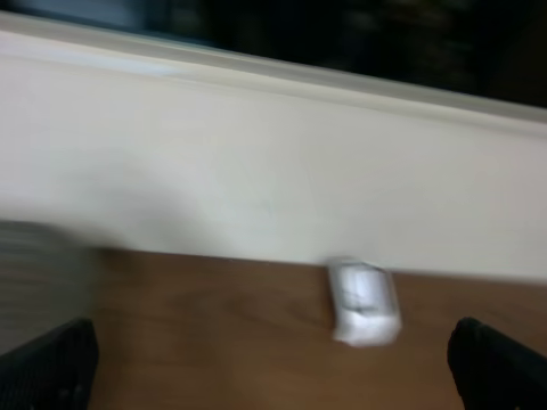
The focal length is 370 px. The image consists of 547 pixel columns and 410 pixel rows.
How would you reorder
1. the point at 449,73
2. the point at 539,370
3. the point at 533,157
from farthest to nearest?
the point at 533,157, the point at 449,73, the point at 539,370

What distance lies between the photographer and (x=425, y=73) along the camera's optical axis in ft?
1.774

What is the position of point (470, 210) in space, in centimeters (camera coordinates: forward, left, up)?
(65.8, -35.0, -0.9)

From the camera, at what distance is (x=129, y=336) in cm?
57.6

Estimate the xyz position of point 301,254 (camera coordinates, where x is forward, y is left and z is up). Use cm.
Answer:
(71.8, -5.4, -9.6)

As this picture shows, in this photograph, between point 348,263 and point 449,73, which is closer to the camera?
point 449,73

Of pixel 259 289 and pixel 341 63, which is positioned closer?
pixel 341 63

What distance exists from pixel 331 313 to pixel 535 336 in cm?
42.8

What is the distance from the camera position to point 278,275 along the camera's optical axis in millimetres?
717

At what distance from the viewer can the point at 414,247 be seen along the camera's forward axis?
72.2 cm

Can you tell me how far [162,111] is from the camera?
0.496 m

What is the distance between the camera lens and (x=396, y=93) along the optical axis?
512 mm

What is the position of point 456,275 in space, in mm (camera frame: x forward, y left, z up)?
(793, -393, -151)

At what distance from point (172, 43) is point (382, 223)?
0.449 metres

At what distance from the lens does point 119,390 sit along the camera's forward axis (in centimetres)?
52.0

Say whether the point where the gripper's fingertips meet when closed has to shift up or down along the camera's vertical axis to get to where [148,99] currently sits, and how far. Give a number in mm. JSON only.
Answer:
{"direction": "up", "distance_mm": 172}

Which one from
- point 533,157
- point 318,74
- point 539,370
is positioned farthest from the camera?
point 533,157

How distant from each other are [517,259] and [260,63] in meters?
0.667

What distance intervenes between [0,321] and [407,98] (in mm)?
665

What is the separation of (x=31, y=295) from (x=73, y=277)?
0.065m

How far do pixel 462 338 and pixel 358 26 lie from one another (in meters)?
0.497

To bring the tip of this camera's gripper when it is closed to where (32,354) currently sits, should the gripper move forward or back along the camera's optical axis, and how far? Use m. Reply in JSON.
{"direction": "back", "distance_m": 0.024}

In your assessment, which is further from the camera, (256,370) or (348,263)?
(348,263)

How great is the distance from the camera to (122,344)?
56.5 cm

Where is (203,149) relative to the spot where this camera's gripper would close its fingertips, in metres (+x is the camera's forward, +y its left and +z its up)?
(0.445, 0.101, 0.114)

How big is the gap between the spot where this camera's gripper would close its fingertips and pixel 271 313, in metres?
0.582

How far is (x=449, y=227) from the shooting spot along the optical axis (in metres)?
0.686
